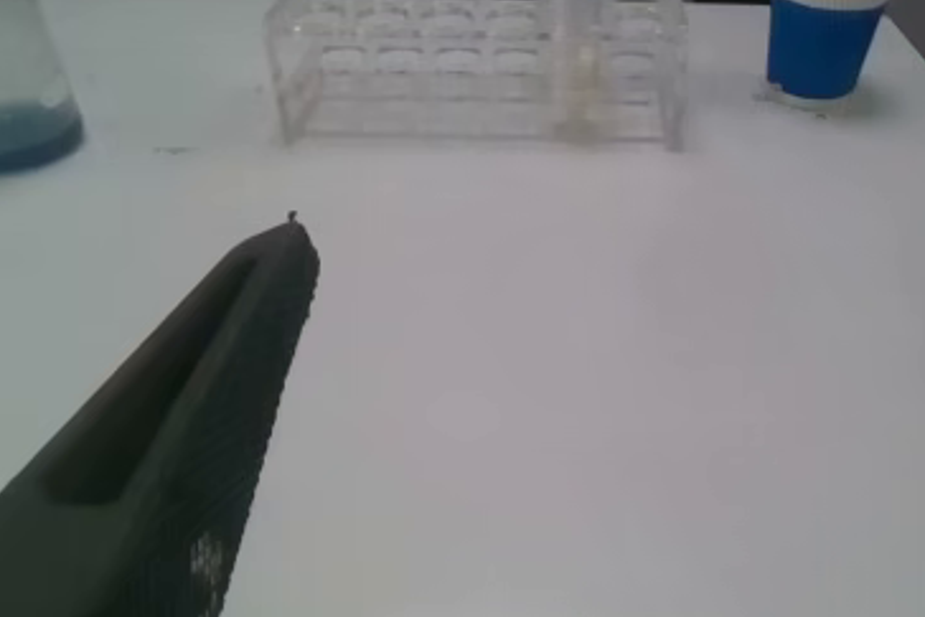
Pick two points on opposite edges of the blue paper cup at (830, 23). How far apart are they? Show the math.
Real span ~ 6.3 cm
Edge pixels: (770, 20), (874, 26)
Span in the image = sqrt((874 - 770)**2 + (26 - 20)**2) = 104 px
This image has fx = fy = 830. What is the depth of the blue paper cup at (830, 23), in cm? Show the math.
Distance from the camera = focal length * real span / span in the image = 830 * 6.3 / 104 = 50.3 cm
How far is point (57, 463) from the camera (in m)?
0.078
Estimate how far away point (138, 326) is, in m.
0.364
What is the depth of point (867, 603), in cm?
26.9
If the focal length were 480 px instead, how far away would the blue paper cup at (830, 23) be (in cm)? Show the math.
Distance from the camera = focal length * real span / span in the image = 480 * 6.3 / 104 = 29.1 cm
